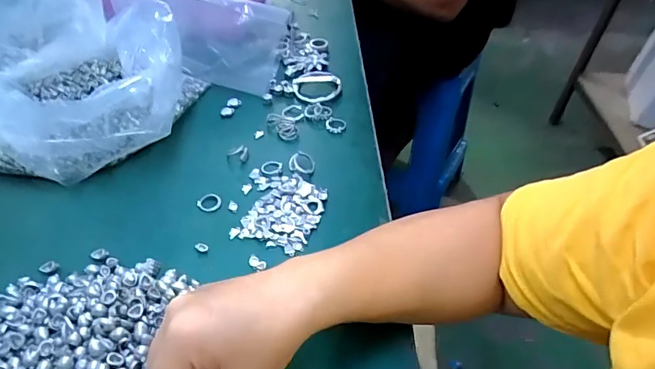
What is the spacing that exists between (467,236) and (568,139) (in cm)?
141.5

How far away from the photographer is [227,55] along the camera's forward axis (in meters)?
0.569

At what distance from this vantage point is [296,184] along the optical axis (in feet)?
1.434

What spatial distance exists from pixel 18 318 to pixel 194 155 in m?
0.226

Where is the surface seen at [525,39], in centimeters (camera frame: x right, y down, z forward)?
(72.2, -53.4, 178.1)

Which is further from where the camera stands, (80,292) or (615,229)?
(80,292)

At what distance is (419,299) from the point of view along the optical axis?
0.990 ft

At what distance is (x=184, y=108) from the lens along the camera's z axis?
50.8 cm

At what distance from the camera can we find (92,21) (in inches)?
17.26

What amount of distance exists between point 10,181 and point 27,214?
49 mm

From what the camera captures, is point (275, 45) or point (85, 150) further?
point (275, 45)

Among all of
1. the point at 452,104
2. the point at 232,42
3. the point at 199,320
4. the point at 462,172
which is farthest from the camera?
the point at 462,172

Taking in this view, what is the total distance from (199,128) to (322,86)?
0.156 metres

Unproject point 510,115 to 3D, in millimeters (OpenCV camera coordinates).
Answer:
(608, -228, 1598)

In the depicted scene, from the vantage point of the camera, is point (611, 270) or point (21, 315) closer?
point (611, 270)

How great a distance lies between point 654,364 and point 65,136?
1.516ft

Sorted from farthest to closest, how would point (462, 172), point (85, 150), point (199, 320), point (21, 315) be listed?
point (462, 172)
point (85, 150)
point (21, 315)
point (199, 320)

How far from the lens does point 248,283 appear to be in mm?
273

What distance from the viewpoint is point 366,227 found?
0.405 metres

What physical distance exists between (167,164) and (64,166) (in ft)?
0.317

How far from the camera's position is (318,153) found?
0.474 metres

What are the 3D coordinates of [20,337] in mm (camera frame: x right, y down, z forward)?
(-212, 105, 287)

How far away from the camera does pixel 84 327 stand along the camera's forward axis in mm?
296
